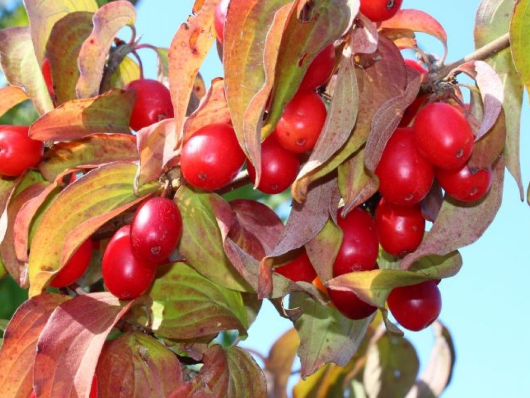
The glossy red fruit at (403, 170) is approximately 12 millimeters in width.
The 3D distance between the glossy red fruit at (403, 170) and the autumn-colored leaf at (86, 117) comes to 82 millimeters.
